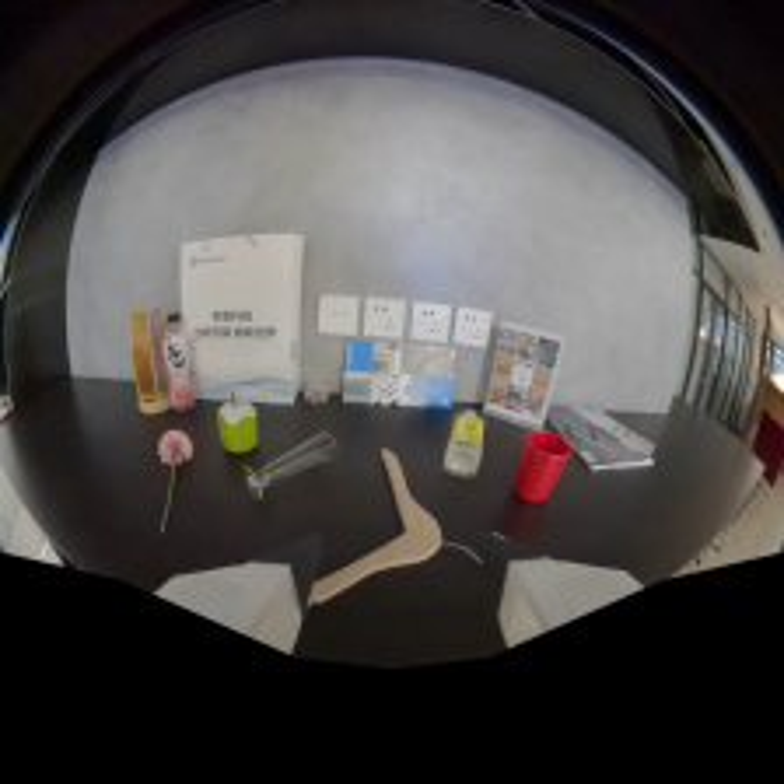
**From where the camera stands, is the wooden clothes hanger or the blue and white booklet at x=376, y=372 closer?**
the wooden clothes hanger

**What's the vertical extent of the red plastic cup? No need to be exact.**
~9 cm

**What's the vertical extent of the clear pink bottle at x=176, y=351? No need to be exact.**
~19 cm

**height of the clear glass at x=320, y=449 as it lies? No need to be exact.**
~3 cm

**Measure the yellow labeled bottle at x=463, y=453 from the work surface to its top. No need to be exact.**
~6 cm

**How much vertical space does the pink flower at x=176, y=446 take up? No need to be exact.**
~4 cm

